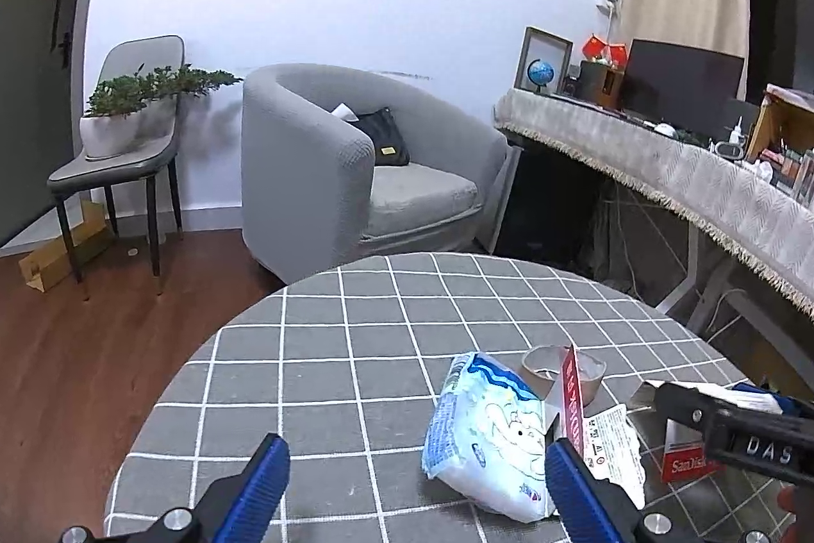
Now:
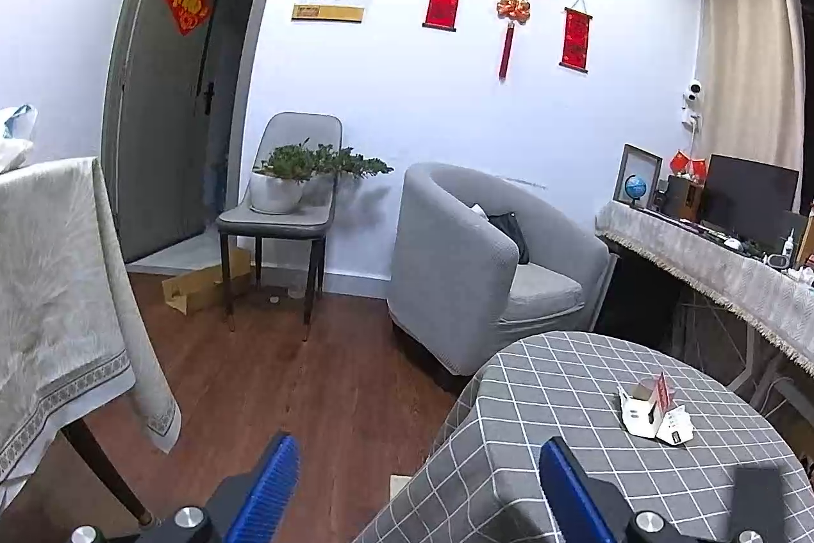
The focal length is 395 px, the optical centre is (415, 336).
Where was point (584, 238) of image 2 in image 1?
[476, 130]
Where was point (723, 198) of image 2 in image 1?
[647, 88]
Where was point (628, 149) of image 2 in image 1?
[531, 33]
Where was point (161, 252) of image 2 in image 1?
[30, 227]
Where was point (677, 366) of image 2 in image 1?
[603, 297]
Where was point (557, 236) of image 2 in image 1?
[442, 130]
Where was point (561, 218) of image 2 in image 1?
[446, 108]
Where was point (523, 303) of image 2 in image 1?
[393, 212]
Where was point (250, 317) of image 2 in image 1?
[105, 279]
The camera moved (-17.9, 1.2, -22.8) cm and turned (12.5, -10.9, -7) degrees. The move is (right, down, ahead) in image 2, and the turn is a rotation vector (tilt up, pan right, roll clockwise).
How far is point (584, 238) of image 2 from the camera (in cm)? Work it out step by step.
Match in image 1: (476, 130)
Lens distortion: too large to triangulate
Estimated depth ≈ 140.5 cm
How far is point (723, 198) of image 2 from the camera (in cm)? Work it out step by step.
Match in image 1: (647, 88)
Lens distortion: too large to triangulate
Estimated depth ≈ 134.3 cm
